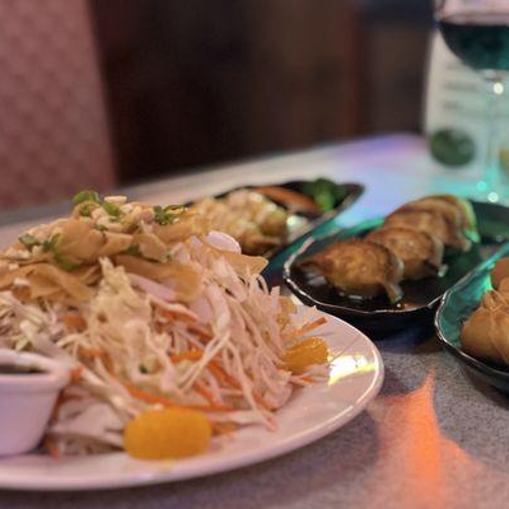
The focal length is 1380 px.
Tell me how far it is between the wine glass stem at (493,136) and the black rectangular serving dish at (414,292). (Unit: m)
~0.281 metres
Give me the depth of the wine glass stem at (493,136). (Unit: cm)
~113.0 centimetres
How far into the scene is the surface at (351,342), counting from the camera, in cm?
~77.8 centimetres
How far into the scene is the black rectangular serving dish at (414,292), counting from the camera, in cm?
~89.0 centimetres
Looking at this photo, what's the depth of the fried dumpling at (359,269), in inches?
~34.2 inches
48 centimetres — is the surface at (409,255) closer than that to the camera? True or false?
False
